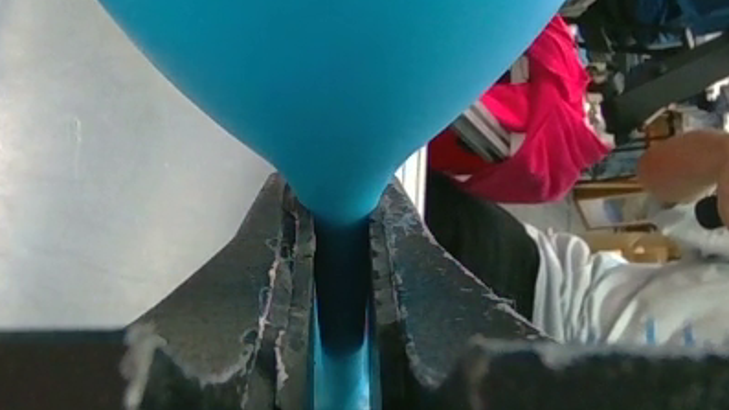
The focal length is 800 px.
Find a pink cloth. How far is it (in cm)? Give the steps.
Pixel: (540, 105)
Edge pixels: (479, 196), (587, 78)
Apparent size = √((587 − 479)² + (196 − 78)²) = 160 px
Real size ≈ 19.2 cm
Distance = focal length × real size / apparent size = 800 × 19.2 / 160 = 96.0 cm
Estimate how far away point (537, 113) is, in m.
0.90
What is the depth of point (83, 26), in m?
0.39
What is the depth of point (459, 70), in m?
0.09
